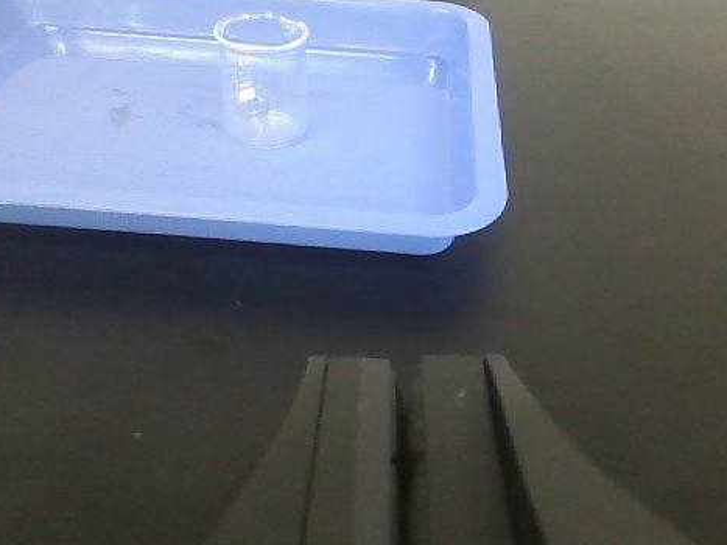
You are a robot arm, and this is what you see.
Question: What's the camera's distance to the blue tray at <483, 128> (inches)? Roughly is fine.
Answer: I'd say 14 in.

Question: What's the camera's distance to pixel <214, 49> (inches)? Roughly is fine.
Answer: I'd say 20 in.

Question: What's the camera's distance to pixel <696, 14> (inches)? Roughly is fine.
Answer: I'd say 23 in.

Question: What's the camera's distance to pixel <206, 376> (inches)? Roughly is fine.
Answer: I'd say 12 in.

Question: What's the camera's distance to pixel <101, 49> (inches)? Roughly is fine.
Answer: I'd say 19 in.

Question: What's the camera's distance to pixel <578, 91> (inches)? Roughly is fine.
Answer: I'd say 19 in.

